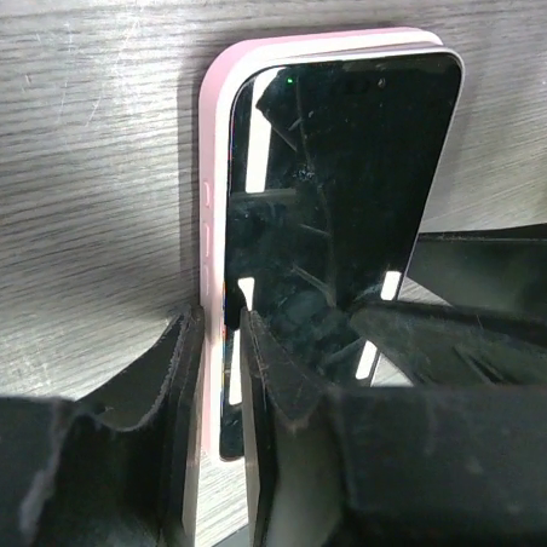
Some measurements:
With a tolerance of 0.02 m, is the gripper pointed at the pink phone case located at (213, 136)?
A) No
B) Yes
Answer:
A
